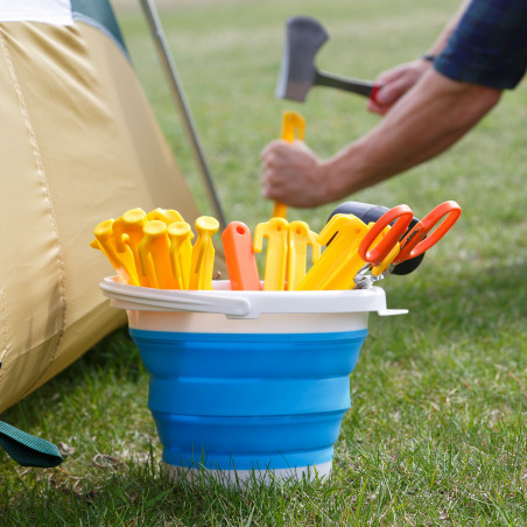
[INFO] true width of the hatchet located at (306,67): 0.12m
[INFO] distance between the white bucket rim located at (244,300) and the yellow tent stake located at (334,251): 0.14m
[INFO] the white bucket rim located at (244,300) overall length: 0.28m
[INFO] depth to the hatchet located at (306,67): 1.99m
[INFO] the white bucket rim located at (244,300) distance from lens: 1.15m
